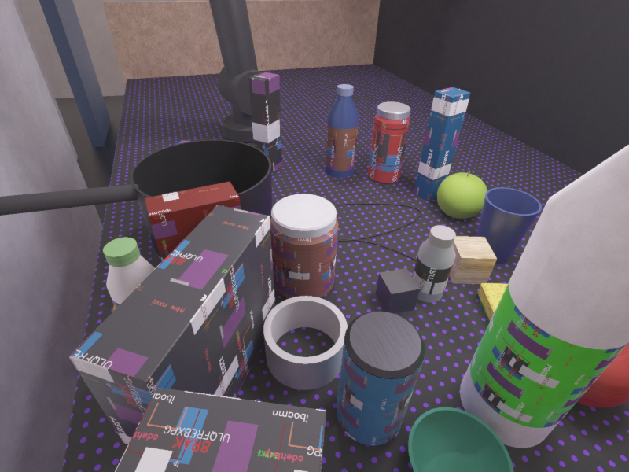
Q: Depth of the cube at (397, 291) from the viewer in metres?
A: 0.461 meters
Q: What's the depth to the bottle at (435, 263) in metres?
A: 0.461 meters
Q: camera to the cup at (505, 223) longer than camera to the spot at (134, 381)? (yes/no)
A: yes
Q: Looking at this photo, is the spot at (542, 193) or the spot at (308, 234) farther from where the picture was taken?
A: the spot at (542, 193)
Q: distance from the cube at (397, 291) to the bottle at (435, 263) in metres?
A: 0.058 meters
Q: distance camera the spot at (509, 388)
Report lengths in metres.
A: 0.318 meters
